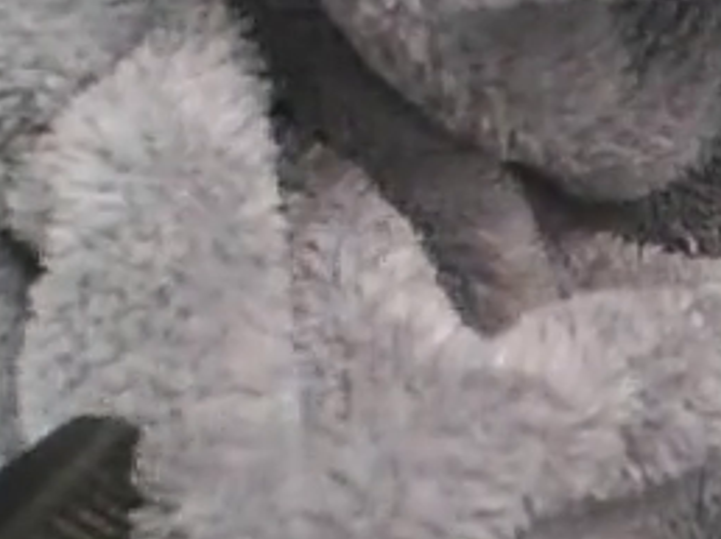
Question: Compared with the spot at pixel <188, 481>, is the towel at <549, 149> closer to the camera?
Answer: No

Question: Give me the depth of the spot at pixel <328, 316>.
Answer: Roughly 12.8 cm

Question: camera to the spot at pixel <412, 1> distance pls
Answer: Roughly 12.2 cm

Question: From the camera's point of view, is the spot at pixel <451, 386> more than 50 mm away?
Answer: Yes

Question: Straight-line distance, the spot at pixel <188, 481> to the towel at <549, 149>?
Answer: Roughly 6.2 cm

